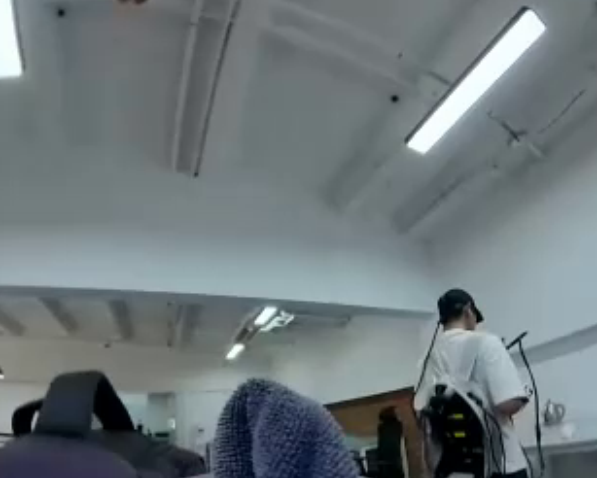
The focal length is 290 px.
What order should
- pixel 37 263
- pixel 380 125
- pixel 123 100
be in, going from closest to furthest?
pixel 37 263 → pixel 123 100 → pixel 380 125

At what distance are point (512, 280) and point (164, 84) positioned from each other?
3.54 meters

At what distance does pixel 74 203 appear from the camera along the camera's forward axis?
2.18m

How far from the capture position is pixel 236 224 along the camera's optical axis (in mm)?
2711

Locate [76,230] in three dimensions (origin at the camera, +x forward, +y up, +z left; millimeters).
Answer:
(2076, 169, 1776)

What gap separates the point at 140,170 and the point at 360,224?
7.666ft

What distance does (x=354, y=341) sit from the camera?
15.244ft

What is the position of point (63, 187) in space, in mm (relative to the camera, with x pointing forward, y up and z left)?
(2202, 572, 2005)

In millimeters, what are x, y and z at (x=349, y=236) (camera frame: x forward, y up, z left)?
(3224, 39, -541)

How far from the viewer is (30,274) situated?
5.679 feet

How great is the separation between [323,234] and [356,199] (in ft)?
1.65

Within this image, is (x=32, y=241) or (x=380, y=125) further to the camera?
(x=380, y=125)

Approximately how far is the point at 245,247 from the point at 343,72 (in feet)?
5.41

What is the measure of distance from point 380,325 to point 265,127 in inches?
123.61

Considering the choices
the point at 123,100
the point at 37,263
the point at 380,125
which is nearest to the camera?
the point at 37,263

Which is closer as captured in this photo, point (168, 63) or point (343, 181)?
point (168, 63)

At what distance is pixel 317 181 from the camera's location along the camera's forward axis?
3271 millimetres

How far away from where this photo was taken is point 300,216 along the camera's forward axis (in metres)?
3.08

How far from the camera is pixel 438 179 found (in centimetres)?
322.2

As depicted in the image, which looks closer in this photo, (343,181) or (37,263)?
(37,263)

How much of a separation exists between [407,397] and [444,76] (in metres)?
3.61

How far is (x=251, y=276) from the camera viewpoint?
2480mm

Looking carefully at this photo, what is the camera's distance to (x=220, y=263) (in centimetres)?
243.4
